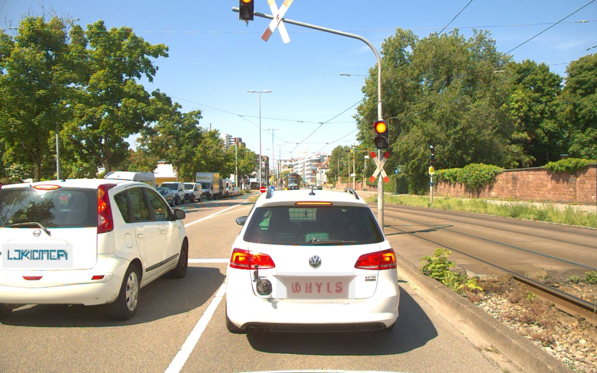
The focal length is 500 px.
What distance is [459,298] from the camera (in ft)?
20.1

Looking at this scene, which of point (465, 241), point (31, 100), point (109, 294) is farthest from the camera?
point (31, 100)

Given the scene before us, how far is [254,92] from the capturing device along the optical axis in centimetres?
4892

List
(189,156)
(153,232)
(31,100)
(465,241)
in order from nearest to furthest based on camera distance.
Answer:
(153,232) → (465,241) → (31,100) → (189,156)

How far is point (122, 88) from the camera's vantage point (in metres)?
33.0

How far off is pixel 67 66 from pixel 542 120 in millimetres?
71697

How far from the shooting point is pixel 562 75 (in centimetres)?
7804

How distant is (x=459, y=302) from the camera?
6.15 metres

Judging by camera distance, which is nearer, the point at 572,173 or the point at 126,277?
the point at 126,277

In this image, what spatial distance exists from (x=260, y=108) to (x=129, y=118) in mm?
17832

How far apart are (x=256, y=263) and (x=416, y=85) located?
2144 inches

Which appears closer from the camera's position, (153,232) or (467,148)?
(153,232)

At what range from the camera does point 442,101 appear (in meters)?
51.0

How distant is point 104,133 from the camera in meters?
32.8

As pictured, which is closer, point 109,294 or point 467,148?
point 109,294

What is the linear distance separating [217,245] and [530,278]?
772 cm

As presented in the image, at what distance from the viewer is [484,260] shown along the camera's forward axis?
904 cm

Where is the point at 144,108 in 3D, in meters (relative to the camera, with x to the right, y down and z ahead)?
(-10.09, -4.52, 31.81)

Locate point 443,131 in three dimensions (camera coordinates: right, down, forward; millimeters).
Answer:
(14196, -5007, 50926)

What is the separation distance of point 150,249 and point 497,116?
57413 millimetres

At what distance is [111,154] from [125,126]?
3.05 metres

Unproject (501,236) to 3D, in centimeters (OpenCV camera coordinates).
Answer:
(512, 129, 1296)

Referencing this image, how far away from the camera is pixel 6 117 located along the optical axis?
23.2m
